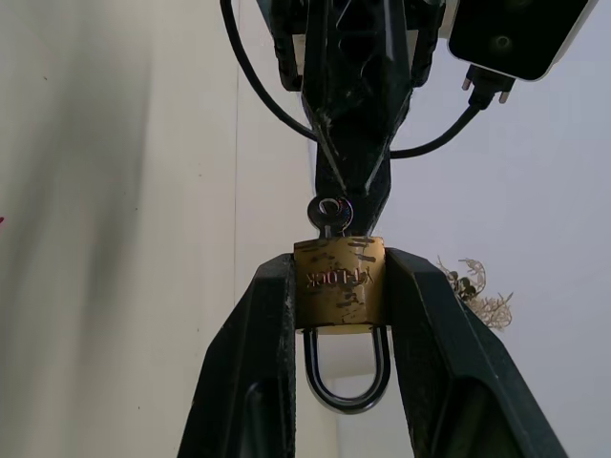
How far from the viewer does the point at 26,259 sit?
6.23 inches

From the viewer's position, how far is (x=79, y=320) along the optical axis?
0.586 feet

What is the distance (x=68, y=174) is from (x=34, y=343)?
0.273 feet

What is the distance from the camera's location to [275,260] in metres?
0.097

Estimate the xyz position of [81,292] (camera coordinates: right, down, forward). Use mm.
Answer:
(-107, 31, 183)

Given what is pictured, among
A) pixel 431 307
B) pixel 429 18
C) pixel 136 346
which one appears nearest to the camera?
pixel 431 307

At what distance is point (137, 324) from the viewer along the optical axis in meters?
0.217

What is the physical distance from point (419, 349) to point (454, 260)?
2.039 ft

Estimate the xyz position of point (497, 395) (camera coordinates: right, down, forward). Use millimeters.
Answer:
(30, 25, 56)

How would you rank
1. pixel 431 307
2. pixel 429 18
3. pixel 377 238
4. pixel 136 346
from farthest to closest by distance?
1. pixel 136 346
2. pixel 429 18
3. pixel 377 238
4. pixel 431 307

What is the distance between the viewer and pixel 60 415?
159mm

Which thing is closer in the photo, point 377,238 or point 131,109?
point 377,238

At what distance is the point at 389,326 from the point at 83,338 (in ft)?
0.511

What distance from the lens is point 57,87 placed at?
0.634 ft

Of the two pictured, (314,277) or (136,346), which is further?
(136,346)

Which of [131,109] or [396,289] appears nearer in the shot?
[396,289]

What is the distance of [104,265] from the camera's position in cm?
20.1

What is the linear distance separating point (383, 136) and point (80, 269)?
0.165m

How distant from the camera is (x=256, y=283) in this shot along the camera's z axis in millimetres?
80

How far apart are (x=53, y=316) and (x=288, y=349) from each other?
0.147 m

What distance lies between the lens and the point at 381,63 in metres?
0.084

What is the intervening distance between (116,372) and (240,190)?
0.228 meters

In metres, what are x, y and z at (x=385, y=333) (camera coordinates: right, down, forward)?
(0.021, 0.026, 0.094)
